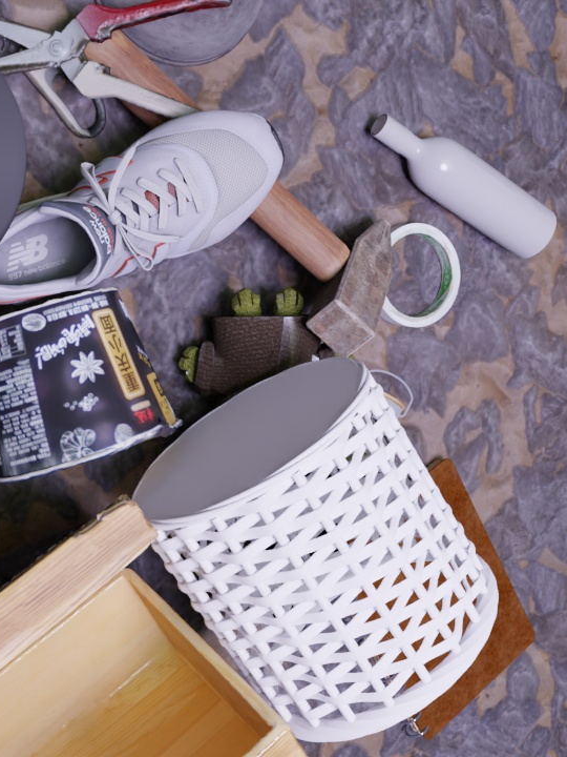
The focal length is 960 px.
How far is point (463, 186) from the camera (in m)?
0.83
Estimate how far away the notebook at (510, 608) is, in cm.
90.9
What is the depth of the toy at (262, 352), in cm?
77.2
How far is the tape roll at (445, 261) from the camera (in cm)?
86.7
